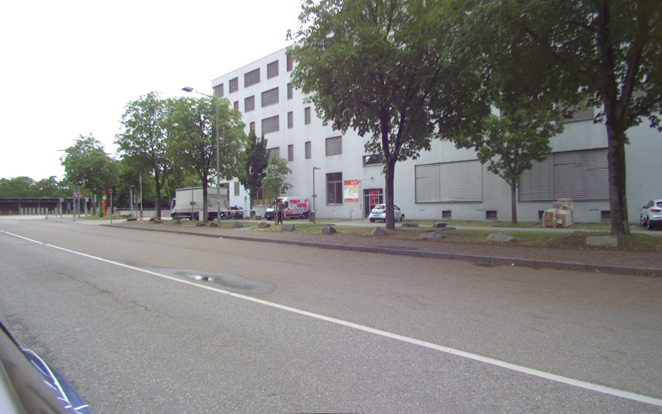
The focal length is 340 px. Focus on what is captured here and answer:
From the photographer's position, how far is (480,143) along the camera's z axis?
2481 cm

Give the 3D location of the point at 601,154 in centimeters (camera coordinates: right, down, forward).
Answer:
(1842, -335, 2297)

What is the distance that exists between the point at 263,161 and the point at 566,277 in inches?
1402

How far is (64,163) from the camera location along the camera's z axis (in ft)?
153

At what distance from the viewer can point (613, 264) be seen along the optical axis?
7.40 metres

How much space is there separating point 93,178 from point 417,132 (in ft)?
128

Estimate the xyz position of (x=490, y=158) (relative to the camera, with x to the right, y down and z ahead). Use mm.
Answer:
(11463, -3182, 23967)

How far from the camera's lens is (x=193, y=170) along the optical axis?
26.9m

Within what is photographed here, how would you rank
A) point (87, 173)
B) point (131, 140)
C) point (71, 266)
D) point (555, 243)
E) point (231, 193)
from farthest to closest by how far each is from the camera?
point (231, 193), point (87, 173), point (131, 140), point (555, 243), point (71, 266)

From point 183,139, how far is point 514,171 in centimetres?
2324

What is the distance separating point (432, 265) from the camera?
8685mm

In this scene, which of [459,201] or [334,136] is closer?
[459,201]

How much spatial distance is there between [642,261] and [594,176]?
19436mm

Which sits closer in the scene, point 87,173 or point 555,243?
point 555,243

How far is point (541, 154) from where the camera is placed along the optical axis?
25.2 m

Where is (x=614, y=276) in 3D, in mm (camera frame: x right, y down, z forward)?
(5781, 1371, 6897)

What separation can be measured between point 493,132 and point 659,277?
16.4 meters

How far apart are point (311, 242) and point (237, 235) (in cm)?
539

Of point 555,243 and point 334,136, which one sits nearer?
point 555,243

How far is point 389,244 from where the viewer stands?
1216 centimetres

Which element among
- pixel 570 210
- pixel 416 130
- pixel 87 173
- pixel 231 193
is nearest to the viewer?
pixel 416 130

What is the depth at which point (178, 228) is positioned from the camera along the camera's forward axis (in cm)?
2285

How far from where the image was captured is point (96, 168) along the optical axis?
40208mm
